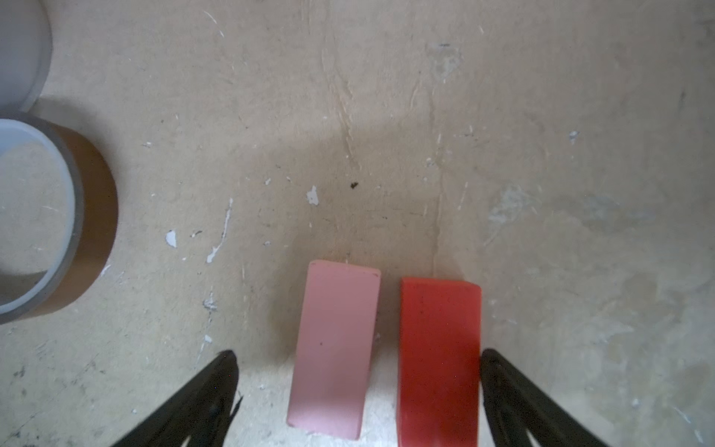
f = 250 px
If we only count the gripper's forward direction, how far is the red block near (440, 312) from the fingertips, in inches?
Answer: 0.3
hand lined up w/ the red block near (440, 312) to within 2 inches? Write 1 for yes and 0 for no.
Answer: 1
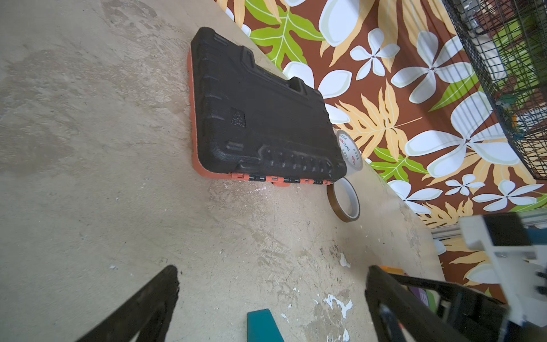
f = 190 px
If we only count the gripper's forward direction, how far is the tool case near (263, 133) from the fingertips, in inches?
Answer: 6.8
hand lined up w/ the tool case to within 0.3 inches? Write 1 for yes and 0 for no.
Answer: 0
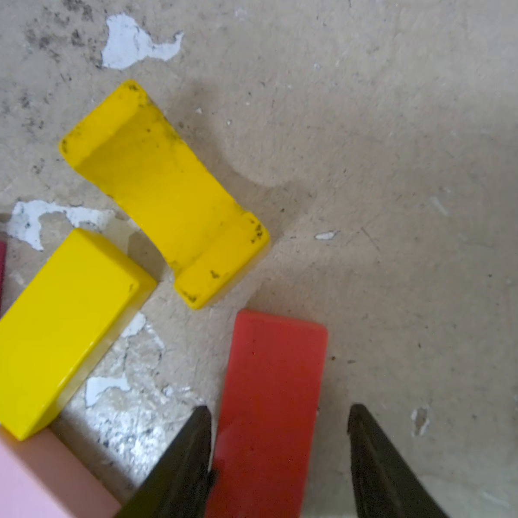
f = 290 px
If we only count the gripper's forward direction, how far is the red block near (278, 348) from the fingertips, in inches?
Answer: 0.3
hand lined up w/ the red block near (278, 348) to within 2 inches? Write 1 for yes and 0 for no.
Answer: 1
